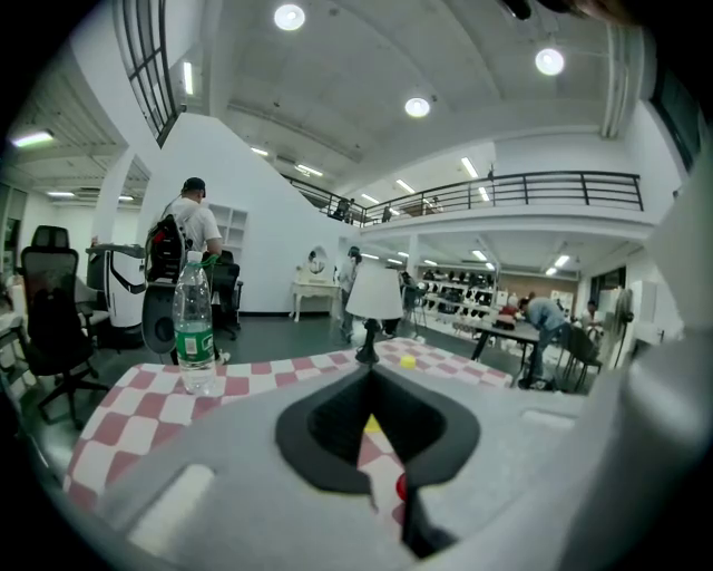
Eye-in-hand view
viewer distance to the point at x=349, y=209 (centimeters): 525.7
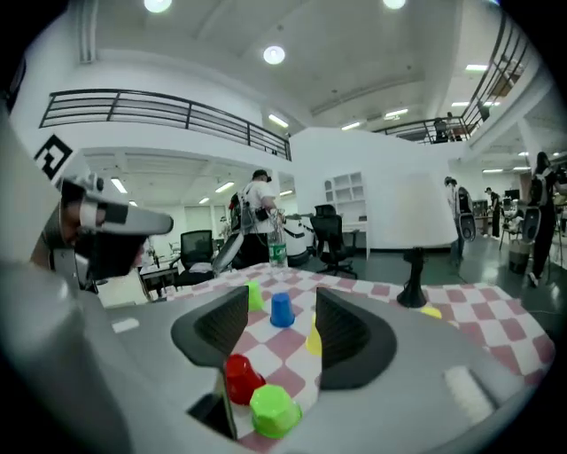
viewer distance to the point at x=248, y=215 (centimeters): 124.8
